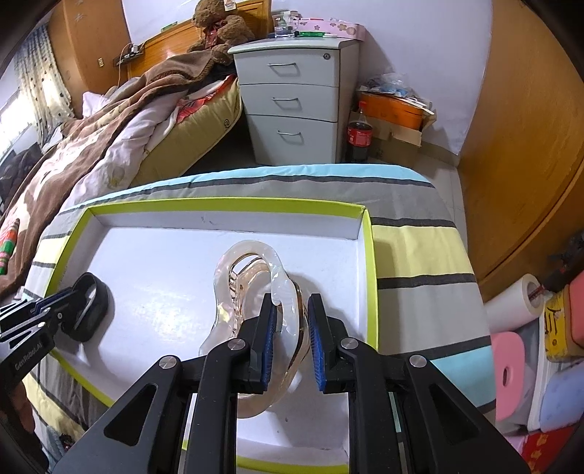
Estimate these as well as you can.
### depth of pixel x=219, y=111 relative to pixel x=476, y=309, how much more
It's 57.8 cm farther away.

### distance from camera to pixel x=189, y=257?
Looks like 15.9 cm.

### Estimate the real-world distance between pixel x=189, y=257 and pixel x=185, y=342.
Around 6.5 cm, point to point.

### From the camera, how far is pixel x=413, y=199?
Its depth is about 17.7 cm.

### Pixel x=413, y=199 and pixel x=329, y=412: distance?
It comes to 17.9 cm.

